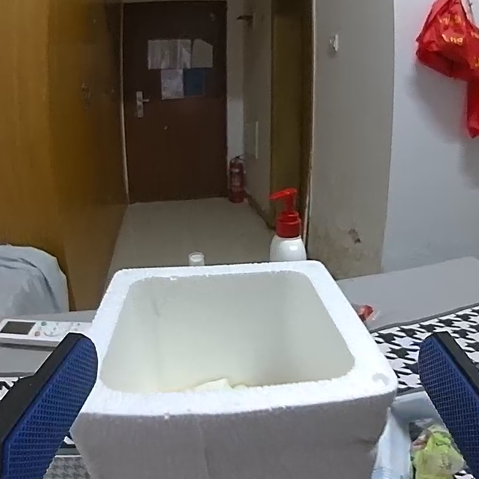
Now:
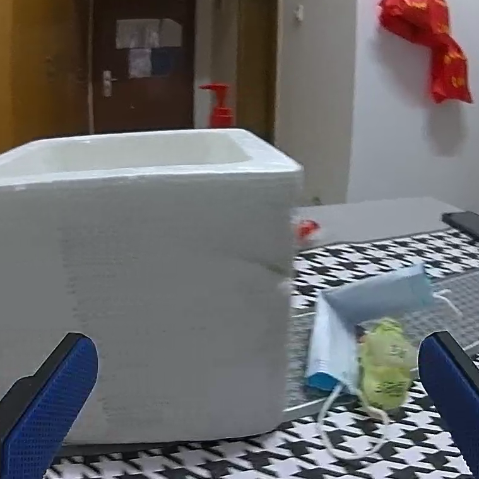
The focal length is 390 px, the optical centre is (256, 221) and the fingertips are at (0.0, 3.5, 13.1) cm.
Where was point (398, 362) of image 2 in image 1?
[446, 473]
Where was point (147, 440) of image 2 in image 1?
out of view
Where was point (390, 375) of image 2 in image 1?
out of view
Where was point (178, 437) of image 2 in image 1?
out of view
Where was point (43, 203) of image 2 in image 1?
[185, 425]
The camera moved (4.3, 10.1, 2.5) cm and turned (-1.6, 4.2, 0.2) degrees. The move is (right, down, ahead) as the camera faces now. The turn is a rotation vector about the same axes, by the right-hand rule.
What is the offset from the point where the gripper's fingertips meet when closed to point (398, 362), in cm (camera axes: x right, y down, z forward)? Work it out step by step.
Same point in image 1: (446, 473)
Lens distortion: too large to triangulate
Depth ≈ 22.4 cm
Right of the camera ≈ 9.0 cm
Down from the camera ≈ 8.9 cm
Offset = (right, down, depth) − fingertips = (9.0, 8.9, 22.4) − (0.0, 3.5, 13.1) = (9.0, 5.4, 9.3) cm
Between the fingers? no
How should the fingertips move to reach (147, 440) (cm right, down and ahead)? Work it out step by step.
Same point in image 1: out of view, so can't triangulate
Depth ≈ 19.6 cm
Right of the camera ≈ -6.4 cm
Down from the camera ≈ 12.8 cm
Offset = (right, down, depth) − fingertips = (-6.4, 12.8, 19.6) − (0.0, 3.5, 13.1) = (-6.4, 9.3, 6.5) cm
Between the fingers? no
